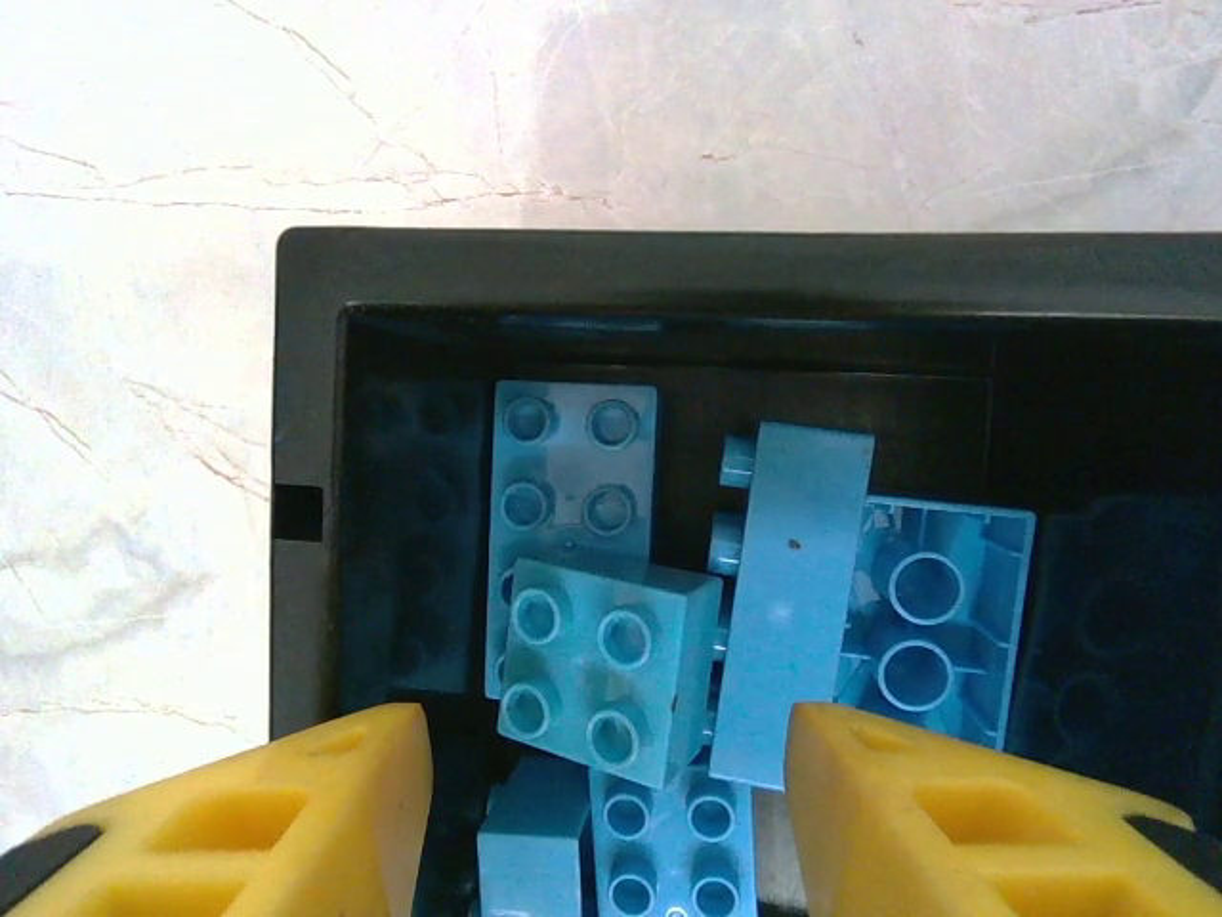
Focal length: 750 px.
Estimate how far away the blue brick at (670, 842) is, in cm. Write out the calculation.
Physical size ≈ 3.0 cm
Edges: (594, 845), (752, 839)
Size in the image = √((752 - 594)² + (845 - 839)²) = 158 px
Depth = focal length · physical size / size in the image = 750 · 3.0 / 158 = 14.2 cm
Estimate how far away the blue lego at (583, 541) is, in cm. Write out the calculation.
Physical size ≈ 3.1 cm
Edges: (489, 538), (647, 544)
Size in the image = √((647 - 489)² + (544 - 538)²) = 158 px
Depth = focal length · physical size / size in the image = 750 · 3.1 / 158 = 14.7 cm
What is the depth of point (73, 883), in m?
0.056
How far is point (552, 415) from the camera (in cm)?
14.1
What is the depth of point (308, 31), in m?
0.170
